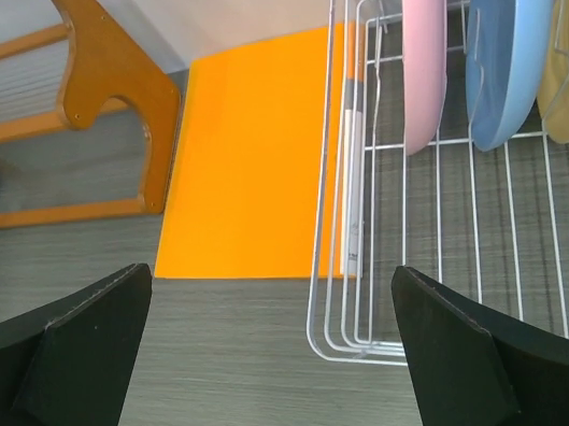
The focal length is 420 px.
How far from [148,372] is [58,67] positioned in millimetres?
438

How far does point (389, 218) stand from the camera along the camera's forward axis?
16.57 inches

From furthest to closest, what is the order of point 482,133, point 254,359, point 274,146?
1. point 274,146
2. point 254,359
3. point 482,133

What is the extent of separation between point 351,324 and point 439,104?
0.212m

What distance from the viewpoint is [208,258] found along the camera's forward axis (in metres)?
0.480

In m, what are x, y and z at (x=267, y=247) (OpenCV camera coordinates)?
(-0.019, 0.038, 0.456)

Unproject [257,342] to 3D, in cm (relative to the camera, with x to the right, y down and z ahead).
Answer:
(-2.7, 13.2, 42.6)

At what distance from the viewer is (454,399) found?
0.318 feet

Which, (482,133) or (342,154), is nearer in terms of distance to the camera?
(482,133)

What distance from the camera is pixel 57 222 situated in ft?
1.861

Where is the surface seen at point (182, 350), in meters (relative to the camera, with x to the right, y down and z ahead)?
(-0.111, 0.150, 0.453)

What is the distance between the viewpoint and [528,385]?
0.226 feet

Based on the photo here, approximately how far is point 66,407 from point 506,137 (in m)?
0.324

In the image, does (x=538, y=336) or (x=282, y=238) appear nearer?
(x=538, y=336)

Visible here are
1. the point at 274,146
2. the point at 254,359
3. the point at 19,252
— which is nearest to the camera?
the point at 254,359

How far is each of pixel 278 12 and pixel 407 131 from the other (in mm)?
278

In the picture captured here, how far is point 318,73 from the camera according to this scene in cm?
50.6

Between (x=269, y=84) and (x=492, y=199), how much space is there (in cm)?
29.2

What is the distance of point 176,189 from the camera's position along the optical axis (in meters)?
0.532

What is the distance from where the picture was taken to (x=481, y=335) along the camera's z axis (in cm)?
8.4

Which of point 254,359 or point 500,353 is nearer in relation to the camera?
point 500,353

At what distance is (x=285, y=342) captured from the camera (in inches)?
16.39

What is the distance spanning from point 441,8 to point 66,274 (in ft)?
1.725
